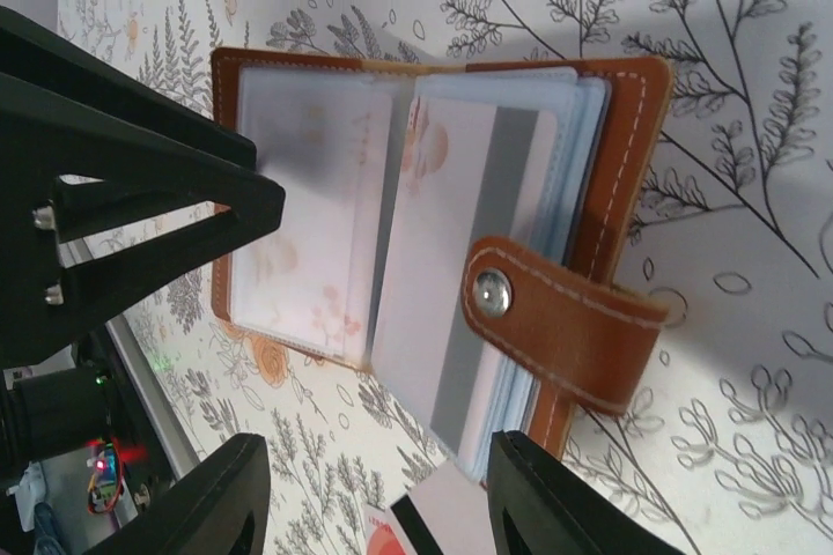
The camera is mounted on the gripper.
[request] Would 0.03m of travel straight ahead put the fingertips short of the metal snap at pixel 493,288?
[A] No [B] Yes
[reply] [A]
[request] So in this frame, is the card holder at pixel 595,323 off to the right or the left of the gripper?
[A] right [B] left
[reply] [A]
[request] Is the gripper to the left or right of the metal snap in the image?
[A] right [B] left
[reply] [B]
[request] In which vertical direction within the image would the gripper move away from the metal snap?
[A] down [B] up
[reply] [A]
